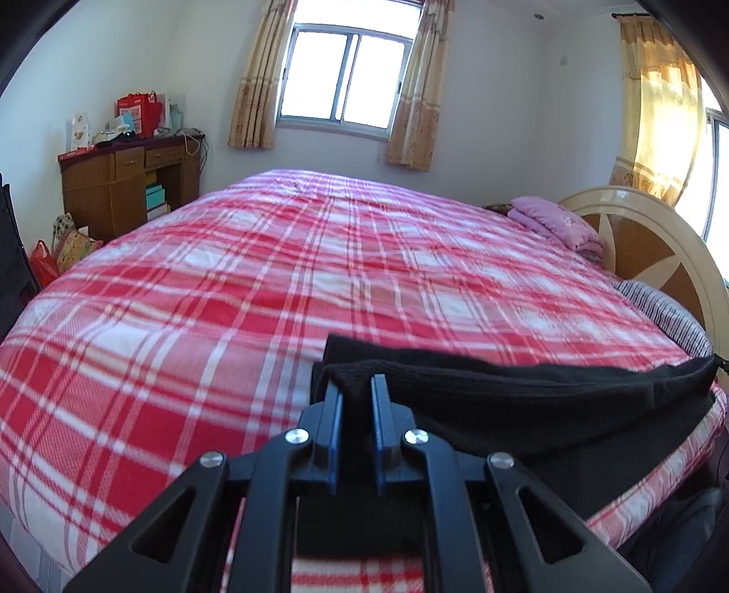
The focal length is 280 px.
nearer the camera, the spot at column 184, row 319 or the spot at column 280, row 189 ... The spot at column 184, row 319.
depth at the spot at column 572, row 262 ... 865 mm.
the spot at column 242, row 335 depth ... 207 mm.
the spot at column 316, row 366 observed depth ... 198 mm.
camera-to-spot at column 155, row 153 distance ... 1240 mm.
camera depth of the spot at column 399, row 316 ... 298 mm.
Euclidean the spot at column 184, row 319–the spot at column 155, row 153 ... 1862 mm.
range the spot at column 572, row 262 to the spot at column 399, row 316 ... 1023 mm.
